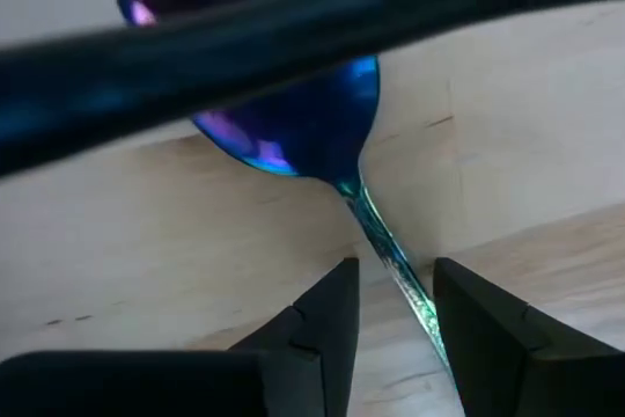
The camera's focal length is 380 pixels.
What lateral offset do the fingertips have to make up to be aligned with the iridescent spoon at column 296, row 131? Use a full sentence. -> The lateral shift required before the jaws line up with the iridescent spoon at column 296, row 131 is 2.6 cm to the left.
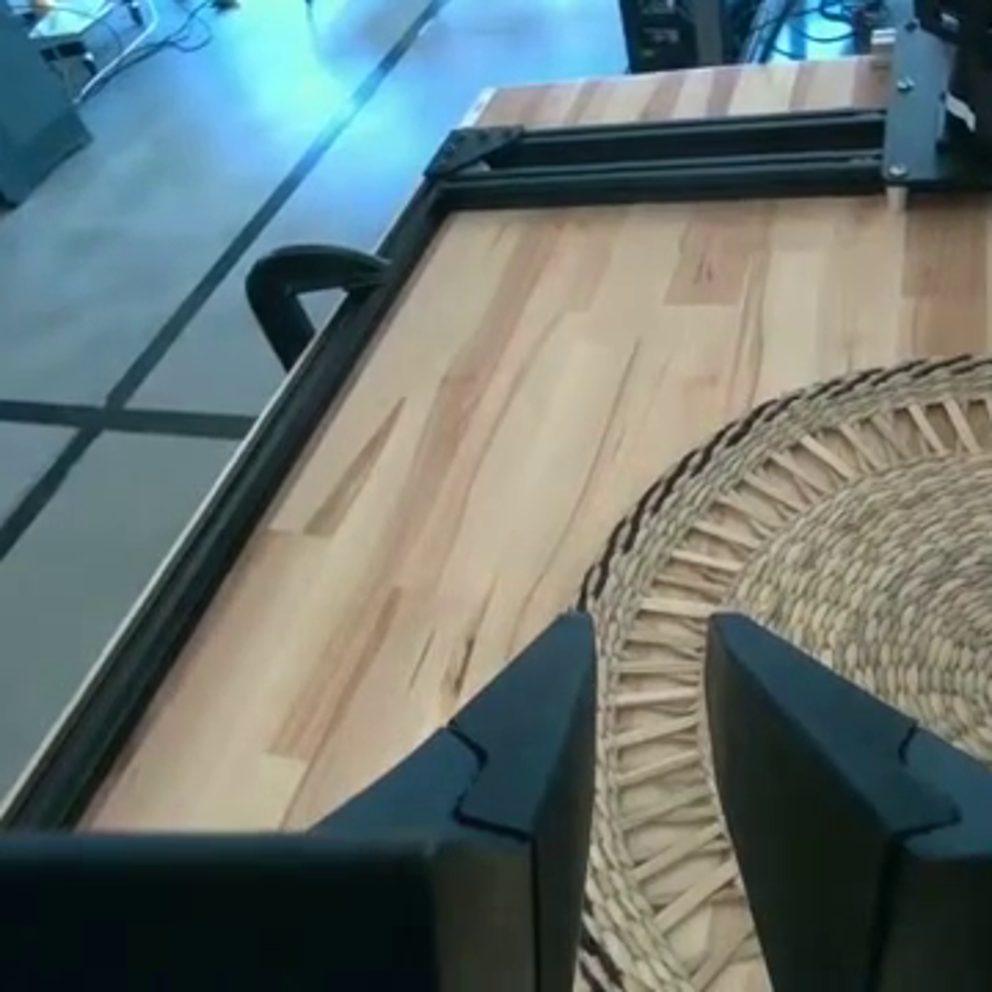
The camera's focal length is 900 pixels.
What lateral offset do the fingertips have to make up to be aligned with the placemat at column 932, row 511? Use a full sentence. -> The lateral shift required before the jaws line up with the placemat at column 932, row 511 is 14.4 cm to the right.
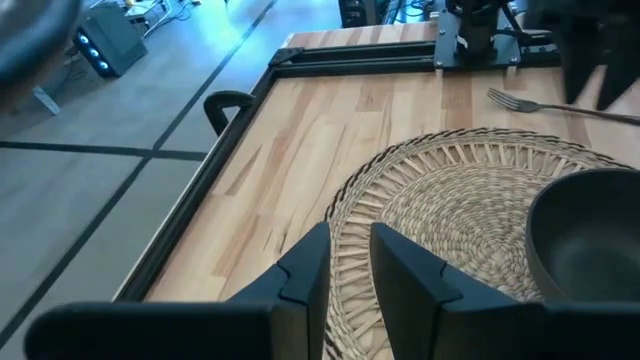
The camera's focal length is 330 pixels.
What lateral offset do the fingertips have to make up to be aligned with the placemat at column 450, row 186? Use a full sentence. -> The lateral shift required before the jaws line up with the placemat at column 450, row 186 is 14.2 cm to the right.
